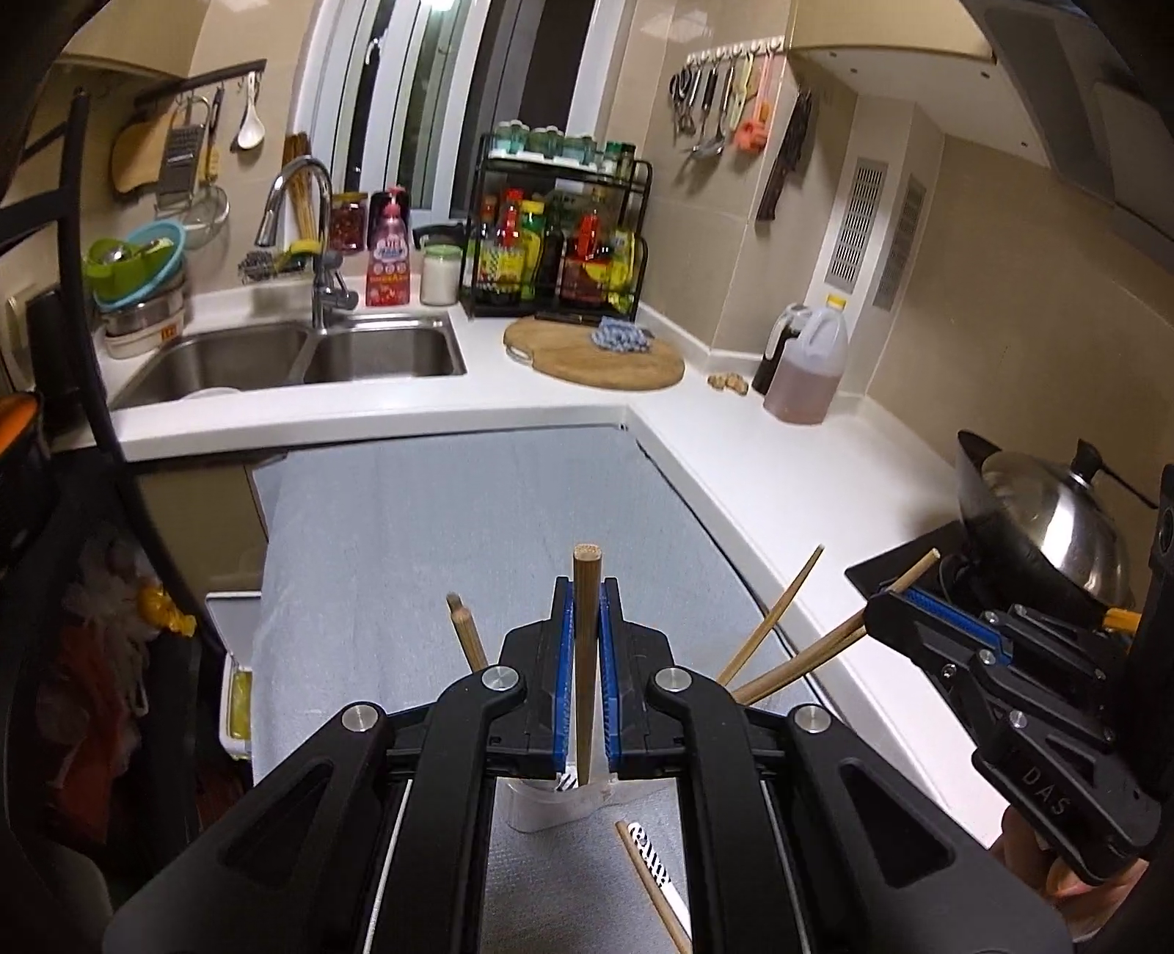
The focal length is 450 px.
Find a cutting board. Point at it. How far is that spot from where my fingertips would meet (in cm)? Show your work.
Where the fingertips would meet: pixel (587, 594), depth ≈ 13.1 cm
Cutting board: pixel (560, 349), depth ≈ 79.2 cm
Forward = object depth - fingertip depth = 79.2 - 13.1 = 66.1 cm
Right of the fingertips ≈ -5.0 cm
Down from the fingertips ≈ -26.4 cm
Distance = √(forward² + right² + down²) = √(66.1² + (-5.0)² + (-26.4)²) = 71.4 cm
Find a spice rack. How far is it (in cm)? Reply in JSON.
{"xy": [486, 296], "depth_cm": 91.7}
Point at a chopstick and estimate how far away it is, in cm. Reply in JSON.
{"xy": [850, 630], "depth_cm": 13.4}
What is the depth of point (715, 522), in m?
0.52
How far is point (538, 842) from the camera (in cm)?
24.1
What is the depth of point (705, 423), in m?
0.69
